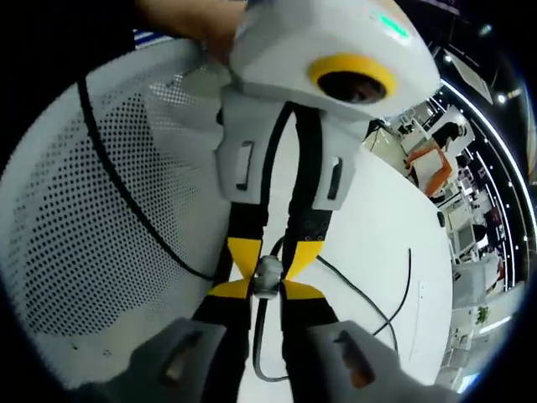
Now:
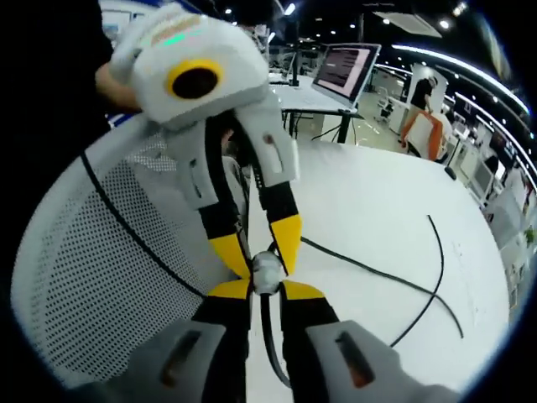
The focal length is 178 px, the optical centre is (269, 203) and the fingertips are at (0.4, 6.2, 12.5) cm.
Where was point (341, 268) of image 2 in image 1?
[318, 268]
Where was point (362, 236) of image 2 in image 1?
[348, 245]
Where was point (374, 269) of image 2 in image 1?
[346, 279]
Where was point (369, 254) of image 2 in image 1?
[348, 266]
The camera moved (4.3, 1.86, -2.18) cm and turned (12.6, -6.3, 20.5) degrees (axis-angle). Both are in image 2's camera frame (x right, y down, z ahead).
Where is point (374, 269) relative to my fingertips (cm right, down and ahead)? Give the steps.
Match in image 1: (346, 279)
Lens distortion: significant, but it mostly cancels in the depth
Corrected for the turn = (346, 279) rotated by (-12.6, 6.3, -20.5) degrees = (415, 294)
Shift in x = 415 - 374 = 41 px
Pixels from centre = 415 - 269 = 146 px
Depth = (focal length × move right - pixels from centre × move ahead) / shift = (178 × 4.3 - 146 × (-2.18)) / 41 = (765.4 - (-318.28)) / 41 = 1083.68 / 41 = 26.4 cm
Right of the camera ≈ 19.1 cm
Down from the camera ≈ 11.9 cm
From the fingertips = (right, down, depth) - fingertips = (19.1, 11.9, 26.4) - (0.4, 6.2, 12.5) = (18.7, 5.7, 13.9) cm
Between the fingers? no
